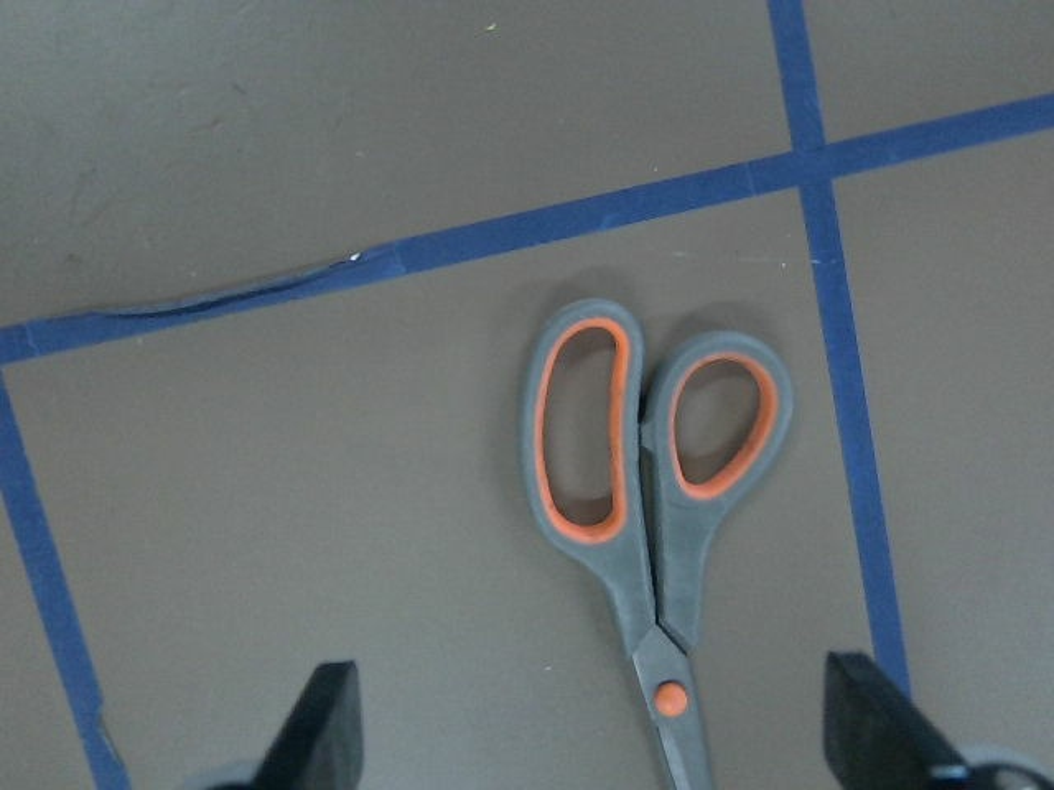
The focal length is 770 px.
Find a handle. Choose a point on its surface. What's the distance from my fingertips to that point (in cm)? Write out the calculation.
Where the fingertips would meet: pixel (587, 673), depth ≈ 16.0 cm
Handle: pixel (610, 547), depth ≈ 21.9 cm
Forward = object depth - fingertip depth = 21.9 - 16.0 = 5.9 cm
Right of the fingertips ≈ 1.1 cm
Down from the fingertips ≈ -1.5 cm
Total distance = √(forward² + right² + down²) = √(5.9² + 1.1² + (-1.5)²) = 6.2 cm
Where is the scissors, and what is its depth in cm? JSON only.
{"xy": [652, 591], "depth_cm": 22.4}
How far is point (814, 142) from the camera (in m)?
0.217
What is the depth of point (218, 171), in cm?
20.7
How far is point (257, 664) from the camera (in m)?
0.224
